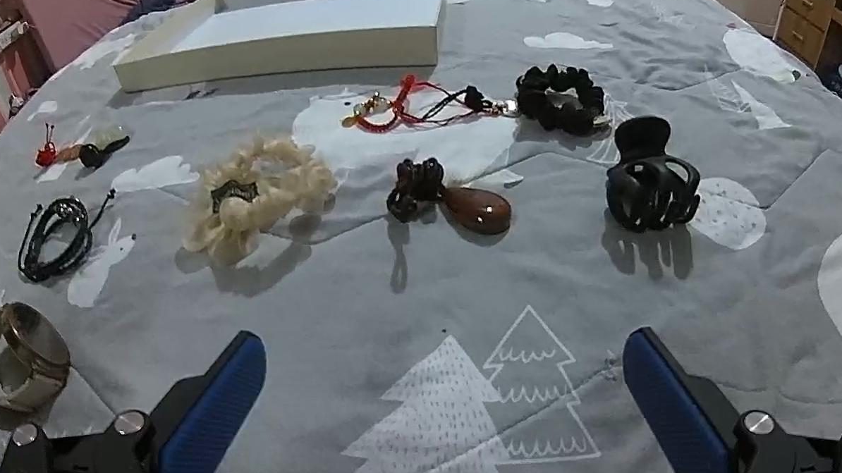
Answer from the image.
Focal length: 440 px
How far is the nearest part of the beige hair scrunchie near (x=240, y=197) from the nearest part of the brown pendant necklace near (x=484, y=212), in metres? 0.03
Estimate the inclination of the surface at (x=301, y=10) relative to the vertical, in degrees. 88
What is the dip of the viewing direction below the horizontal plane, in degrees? 48
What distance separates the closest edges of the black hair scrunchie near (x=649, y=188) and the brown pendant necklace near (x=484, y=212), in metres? 0.05
